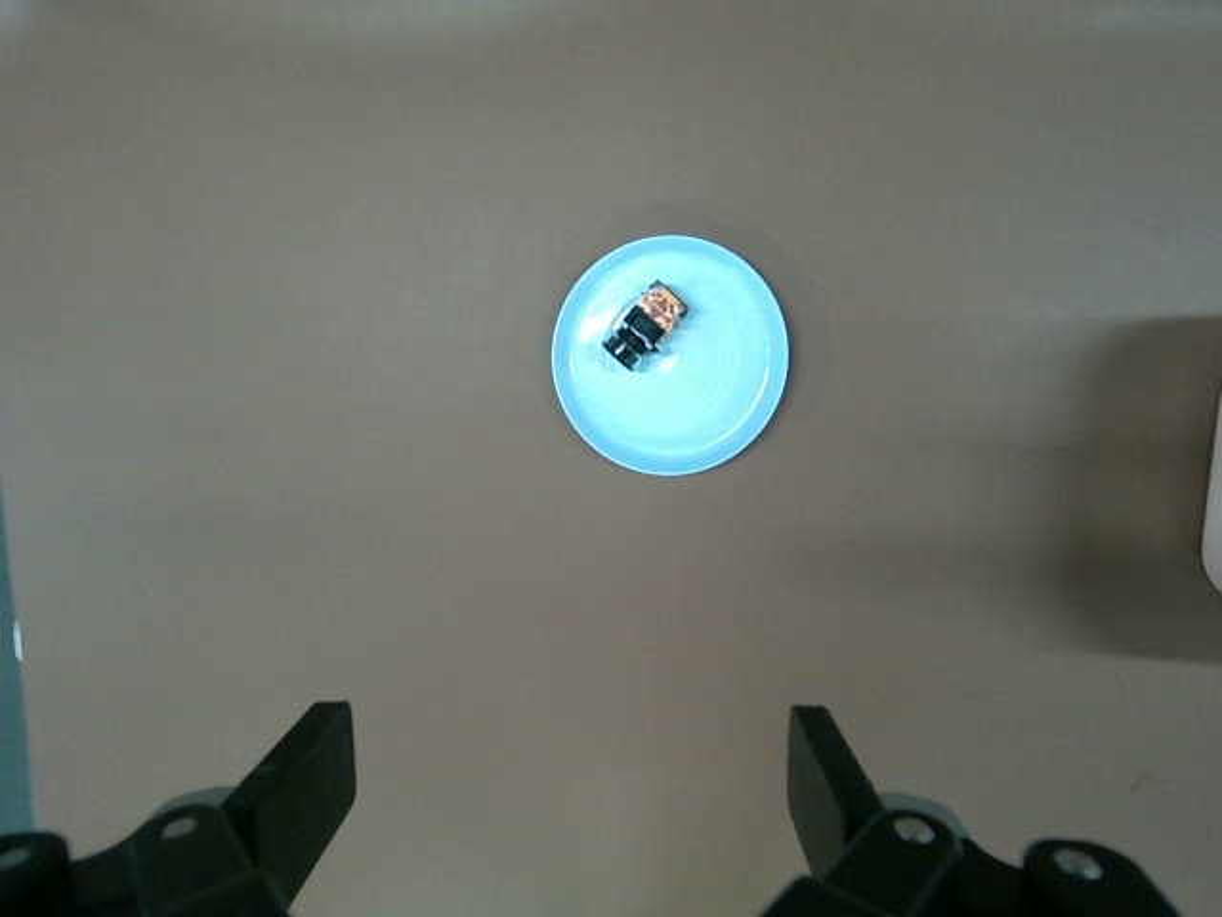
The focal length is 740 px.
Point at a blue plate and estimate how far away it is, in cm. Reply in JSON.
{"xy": [697, 400], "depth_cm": 59.2}
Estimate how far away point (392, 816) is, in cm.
69.6
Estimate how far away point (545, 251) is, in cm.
60.1
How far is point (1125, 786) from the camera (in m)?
0.581
